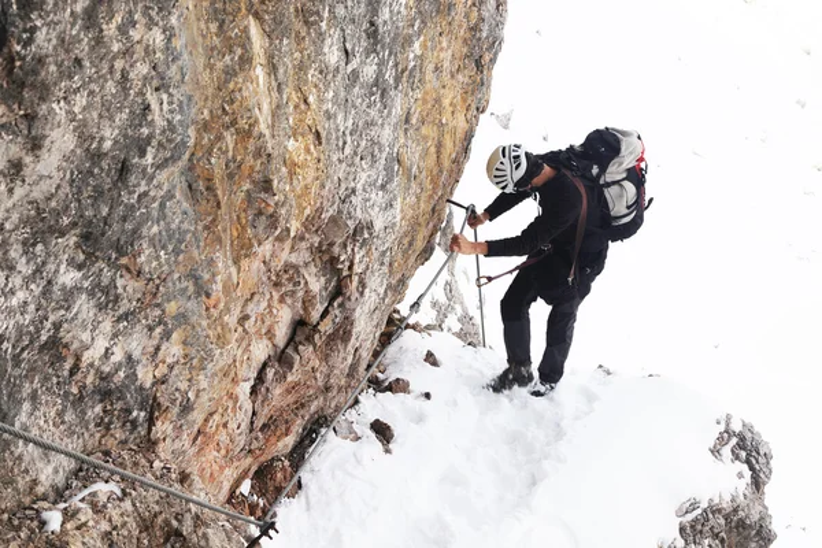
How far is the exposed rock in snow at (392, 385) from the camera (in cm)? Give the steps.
Edges: (379, 390), (410, 390)
Actual size ≈ 29.1 cm
Size in the image = 410 - 379 = 31 px
Focal length ≈ 700 px
Depth = focal length × actual size / size in the image = 700 × 29.1 / 31 = 657.1 cm
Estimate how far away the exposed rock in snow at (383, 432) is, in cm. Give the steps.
Edges: (373, 420), (390, 444)
Actual size ≈ 24.9 cm
Size in the image = √((390 - 373)² + (444 - 420)²) = 29 px
Depth = focal length × actual size / size in the image = 700 × 24.9 / 29 = 601.0 cm
